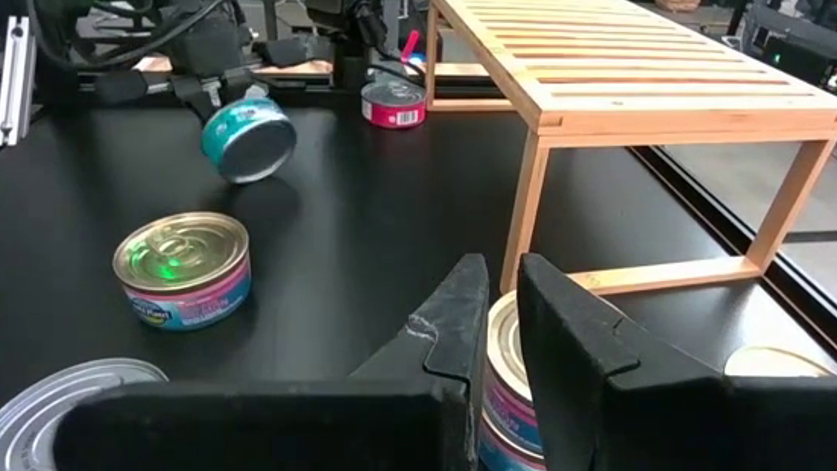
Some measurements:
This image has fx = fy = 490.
In image coordinates, must the gold-lidded can @ <181, 260> move up or down to reach the silver-lidded can @ <18, 429>? down
Across the image, toward the silver-lidded can @ <18, 429>, which way does the gold-lidded can @ <181, 260> need to go? Left or right? left
If the gripper were moved 400 millimeters forward, would its fingertips stop short of the gold-lidded can @ <181, 260>? No.
